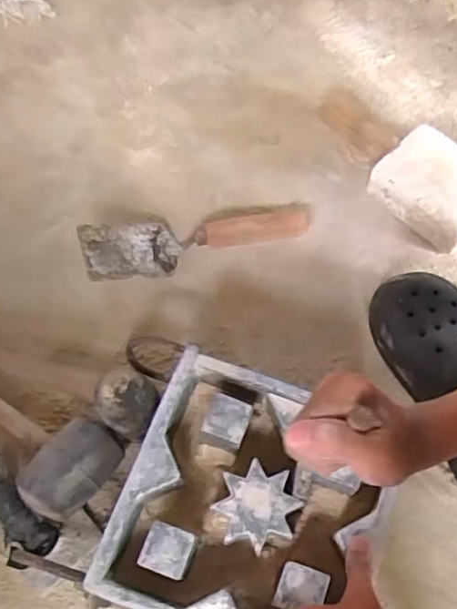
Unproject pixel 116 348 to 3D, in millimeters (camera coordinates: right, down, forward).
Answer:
(-130, 54, 704)

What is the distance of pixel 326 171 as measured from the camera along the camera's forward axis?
2.562 ft

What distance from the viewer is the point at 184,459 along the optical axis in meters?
0.566

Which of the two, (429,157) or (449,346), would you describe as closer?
(449,346)

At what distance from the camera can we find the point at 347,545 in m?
0.471

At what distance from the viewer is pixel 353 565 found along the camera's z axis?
44.9 centimetres

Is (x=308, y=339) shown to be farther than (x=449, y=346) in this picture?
Yes

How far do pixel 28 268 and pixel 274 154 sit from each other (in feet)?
1.127

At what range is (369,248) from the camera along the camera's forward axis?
2.425 feet

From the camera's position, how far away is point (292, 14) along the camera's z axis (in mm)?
885

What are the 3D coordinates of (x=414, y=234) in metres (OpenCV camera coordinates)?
(0.235, -0.086, 0.739)

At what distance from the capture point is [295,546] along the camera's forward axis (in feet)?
1.696

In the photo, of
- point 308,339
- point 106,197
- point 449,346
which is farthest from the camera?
point 106,197

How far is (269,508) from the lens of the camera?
492 mm

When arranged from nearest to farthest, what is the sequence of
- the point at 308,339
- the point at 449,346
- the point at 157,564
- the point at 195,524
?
the point at 157,564 → the point at 195,524 → the point at 449,346 → the point at 308,339

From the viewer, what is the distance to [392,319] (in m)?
0.623

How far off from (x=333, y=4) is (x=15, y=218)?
0.567 m

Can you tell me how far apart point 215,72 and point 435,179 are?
0.352m

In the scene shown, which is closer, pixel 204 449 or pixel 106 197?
pixel 204 449

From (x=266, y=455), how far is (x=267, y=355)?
0.528 ft

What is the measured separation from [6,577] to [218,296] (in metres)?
0.382

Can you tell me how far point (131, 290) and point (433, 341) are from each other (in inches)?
13.95

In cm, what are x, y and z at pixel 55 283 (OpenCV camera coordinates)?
(-20.7, -2.2, 73.5)
